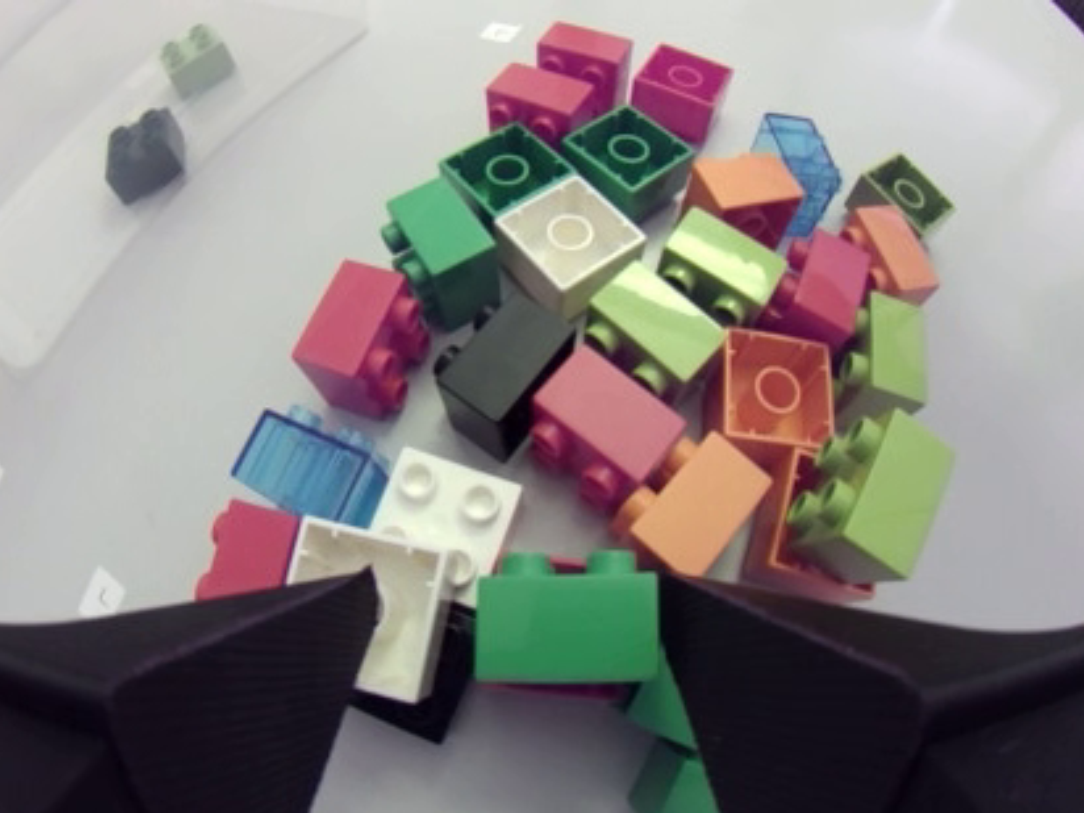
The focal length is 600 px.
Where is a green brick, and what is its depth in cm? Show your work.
Location: (566, 627)
Edge pixels: (477, 616), (656, 616)
Apparent size = 656 - 477 = 179 px
Real size ≈ 3.1 cm
Distance from the camera = focal length × real size / apparent size = 600 × 3.1 / 179 = 10.4 cm
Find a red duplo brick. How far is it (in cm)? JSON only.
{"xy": [361, 345], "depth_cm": 14.3}
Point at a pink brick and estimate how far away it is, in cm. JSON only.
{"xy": [582, 53], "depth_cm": 18.1}
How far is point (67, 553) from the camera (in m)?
0.157
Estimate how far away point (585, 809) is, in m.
0.131
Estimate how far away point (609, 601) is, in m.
0.098
